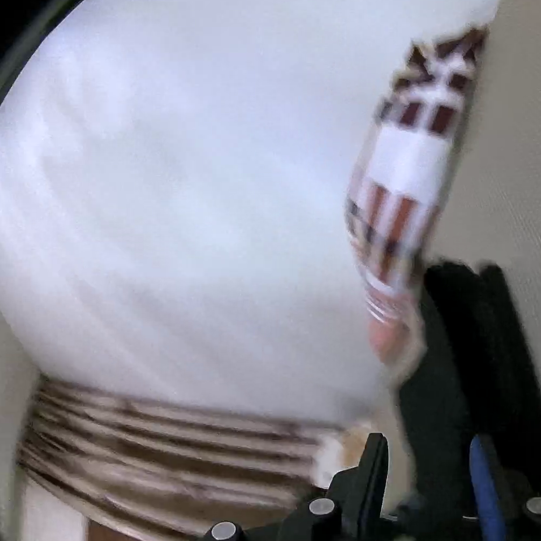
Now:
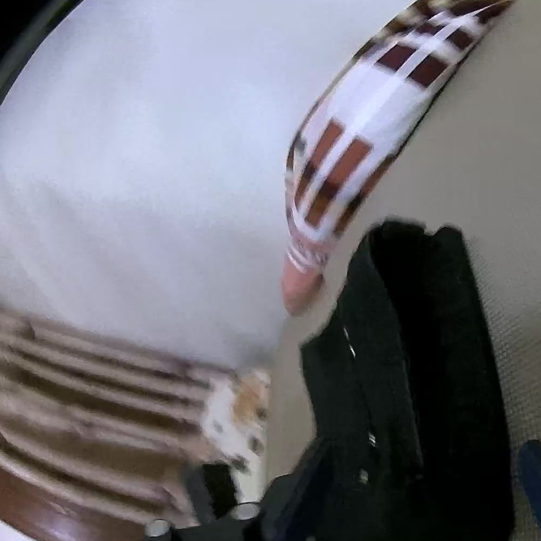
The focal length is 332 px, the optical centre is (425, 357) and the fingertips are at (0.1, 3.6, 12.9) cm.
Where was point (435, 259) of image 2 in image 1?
[480, 293]
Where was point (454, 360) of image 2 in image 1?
[502, 374]
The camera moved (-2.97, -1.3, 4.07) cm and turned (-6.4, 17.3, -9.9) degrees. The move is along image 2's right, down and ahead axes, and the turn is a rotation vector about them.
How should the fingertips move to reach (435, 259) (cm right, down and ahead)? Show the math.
Same point in image 1: (480, 293)
Lens distortion: small
With the camera's turn undone = (480, 293) rotated by (6.4, -17.3, 9.9) degrees = (393, 256)
Parallax in x = 393 - 435 = -42 px
Pixels from centre = 393 - 425 = -32 px
Depth = (focal length * move right - pixels from centre * move ahead) / parallax = (332 * (-2.97) - (-32) * 4.07) / (-42) = (-986.04 - (-130.24)) / (-42) = -855.8 / (-42) = 20.4 cm
Right of the camera: about 0.6 cm
Down from the camera: about -6.2 cm
Offset = (right, down, depth) - fingertips = (0.6, -6.2, 20.4) - (0.1, 3.6, 12.9) = (0.5, -9.8, 7.5) cm
Between the fingers? no
